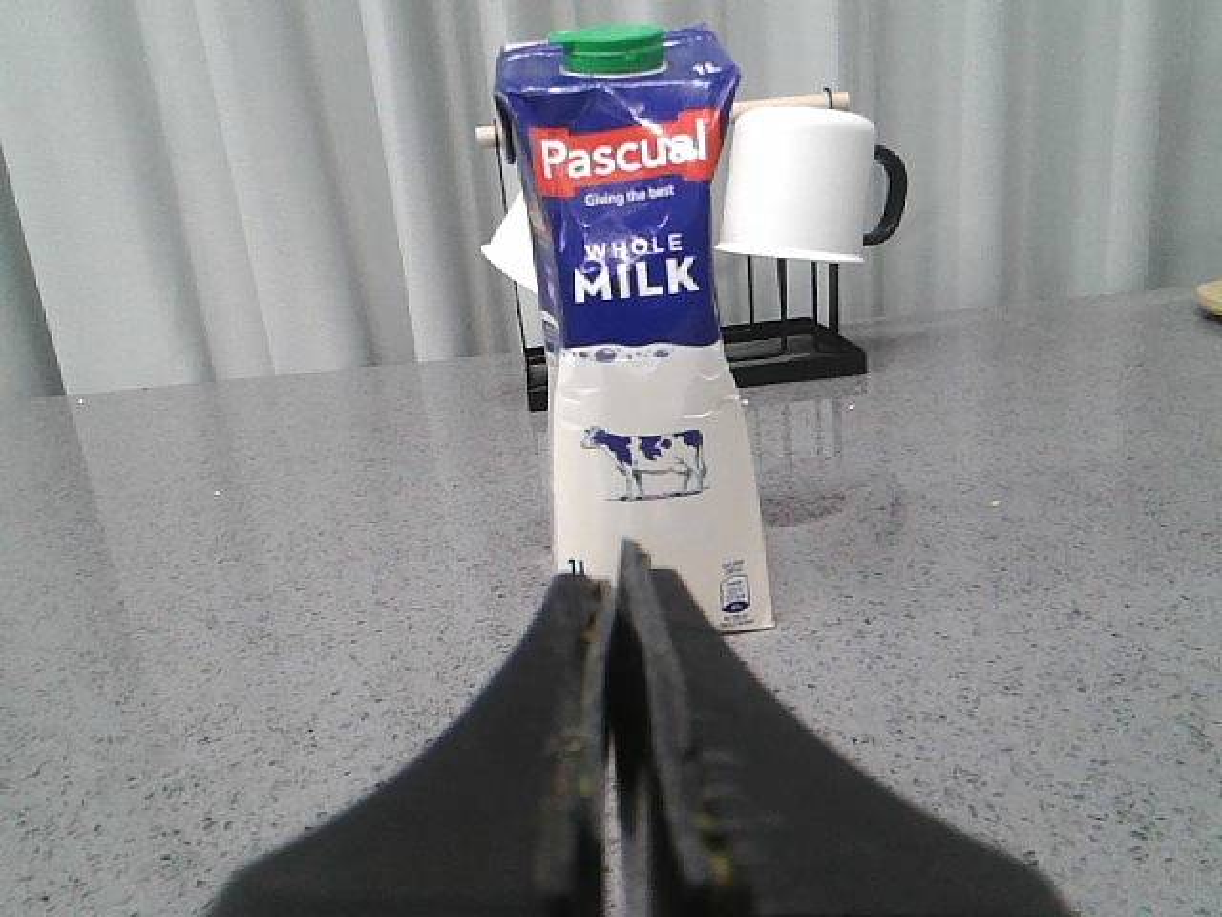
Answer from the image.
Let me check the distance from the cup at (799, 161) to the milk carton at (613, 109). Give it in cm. roughly 30.0 centimeters
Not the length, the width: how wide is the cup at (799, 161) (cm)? Best guess: 8.3 centimeters.
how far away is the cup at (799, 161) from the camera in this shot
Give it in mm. Somewhere near 542 millimeters.
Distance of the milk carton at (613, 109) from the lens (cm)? It's roughly 26.8 centimeters from the lens.
